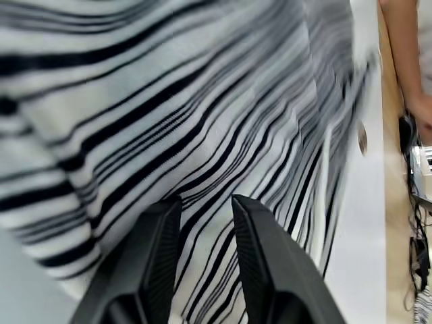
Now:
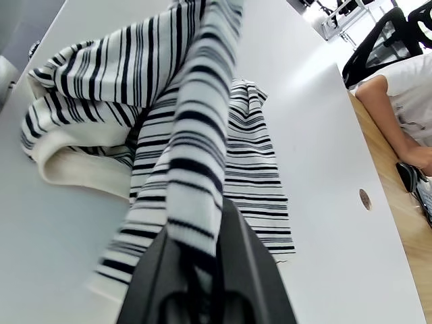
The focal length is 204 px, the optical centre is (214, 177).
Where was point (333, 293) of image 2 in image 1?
hidden
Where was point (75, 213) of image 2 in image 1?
out of view
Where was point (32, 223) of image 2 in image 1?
out of view
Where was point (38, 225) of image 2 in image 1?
out of view
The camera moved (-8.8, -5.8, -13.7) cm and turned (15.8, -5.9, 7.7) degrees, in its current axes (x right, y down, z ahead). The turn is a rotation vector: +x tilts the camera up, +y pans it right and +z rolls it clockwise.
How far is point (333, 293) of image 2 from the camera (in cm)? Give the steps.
Same point in image 1: hidden, so can't triangulate
Estimated depth ≈ 25.3 cm
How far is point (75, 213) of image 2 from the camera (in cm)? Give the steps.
Same point in image 1: out of view, so can't triangulate
Estimated depth ≈ 14.8 cm
